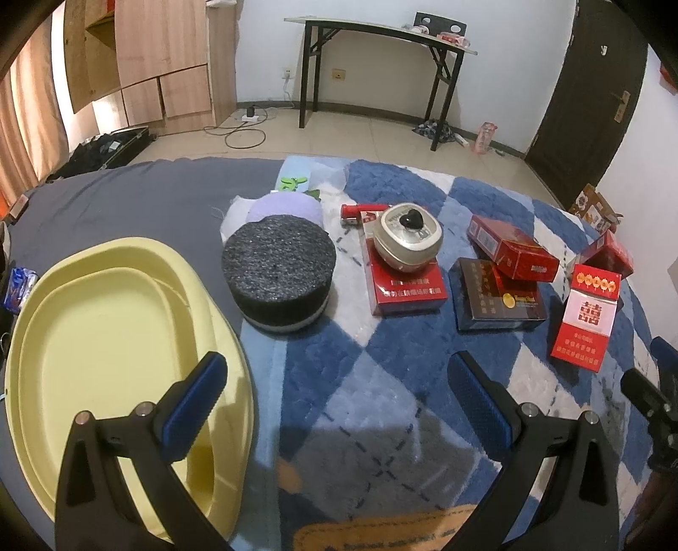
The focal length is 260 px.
> From this vantage point, how far off is the spot at pixel column 289, row 146?
127.7 cm.
> please estimate depth for the spot at pixel column 251, row 91
149.2 cm.
> Which sits in front relative to the camera, the spot at pixel column 228, row 162 or the spot at pixel column 412, row 143?
The spot at pixel column 228, row 162.
> How far is it from the spot at pixel column 251, row 91 over to the spot at pixel column 412, row 143?
122.9 cm.
> Depth ordering question: the spot at pixel column 327, row 393 in front of the spot at pixel column 328, row 448 relative to the camera? (Y/N)
N.
